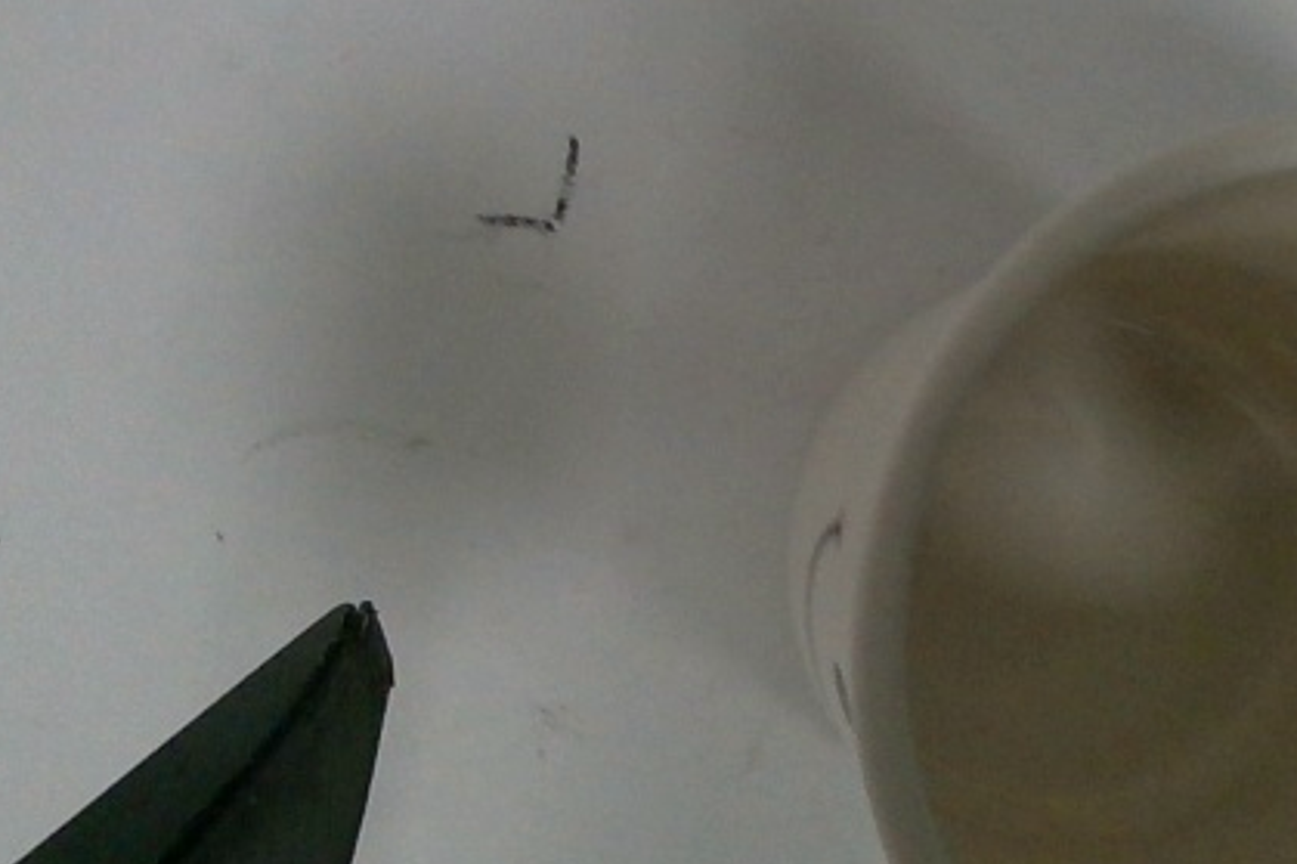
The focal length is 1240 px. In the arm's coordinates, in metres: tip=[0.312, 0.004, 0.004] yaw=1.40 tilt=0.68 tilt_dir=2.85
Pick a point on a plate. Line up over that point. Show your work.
Plate: pixel (1125, 493)
Spot straight below the gripper: (859, 615)
Offset right in the image ≈ 0.056 m
Offset up in the image ≈ 0.014 m
Image right, in the arm's axes = (cos(yaw), sin(yaw)) = (cos(1.40), sin(1.40)) = (0.170, 0.985)
Image up, in the arm's axes = (-sin(yaw), cos(yaw)) = (-0.985, 0.170)
Move = offset right × image right + offset up × image up = 0.056 × (0.170, 0.985) + 0.014 × (-0.985, 0.170) = (-0.004, 0.058) m
Goal = tip + move = (0.312, 0.004) + (-0.004, 0.058) = (0.308, 0.062) m
Distance to move = √((-0.004)² + 0.058²) = 0.058 m
Lined up before moving (within 0.02 m)? 0.058 ≥ 0.02, so no
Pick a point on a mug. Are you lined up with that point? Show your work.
Mug: pixel (1249, 620)
Spot straight below the gripper: (859, 615)
Offset right in the image ≈ 0.075 m
Offset up in the image ≈ -0.004 m
Image right, in the arm's axes = (cos(yaw), sin(yaw)) = (cos(1.40), sin(1.40)) = (0.170, 0.985)
Image up, in the arm's axes = (-sin(yaw), cos(yaw)) = (-0.985, 0.170)
Move = offset right × image right + offset up × image up = 0.075 × (0.170, 0.985) + (-0.004) × (-0.985, 0.170) = (0.017, 0.073) m
Goal = tip + move = (0.312, 0.004) + (0.017, 0.073) = (0.329, 0.077) m
Distance to move = √(0.017² + 0.073²) = 0.075 m
Lined up (within 0.02 m)? 0.075 ≥ 0.02, so no
